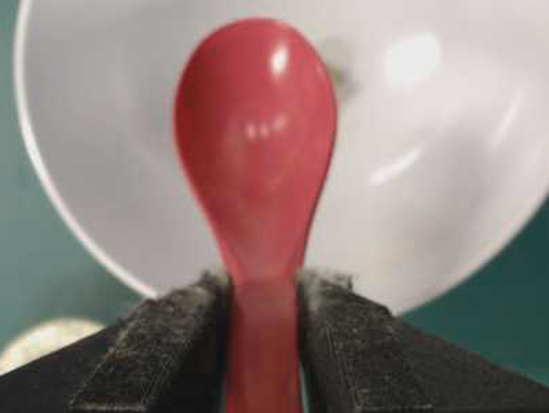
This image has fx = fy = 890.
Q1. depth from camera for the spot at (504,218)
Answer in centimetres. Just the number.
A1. 21.9

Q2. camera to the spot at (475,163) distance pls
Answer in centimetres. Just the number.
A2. 25.0

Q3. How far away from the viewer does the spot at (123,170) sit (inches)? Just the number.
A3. 10.0

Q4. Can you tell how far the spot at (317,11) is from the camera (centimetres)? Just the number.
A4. 28.8

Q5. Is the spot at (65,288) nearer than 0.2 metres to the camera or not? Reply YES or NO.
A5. NO

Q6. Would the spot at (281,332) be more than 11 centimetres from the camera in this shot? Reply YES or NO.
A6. YES

